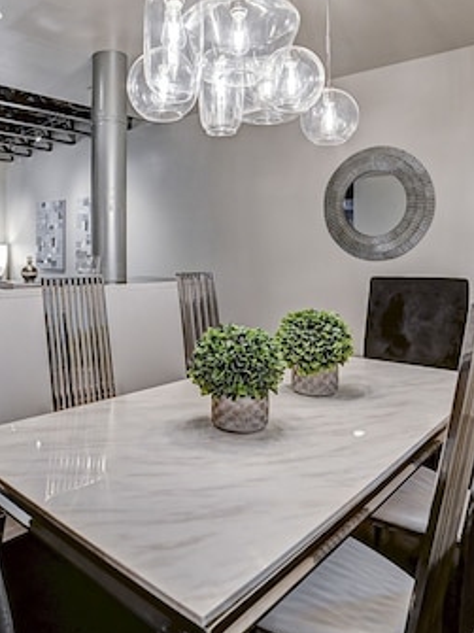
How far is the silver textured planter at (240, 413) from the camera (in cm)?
141.2
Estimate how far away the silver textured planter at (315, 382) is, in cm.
181.1
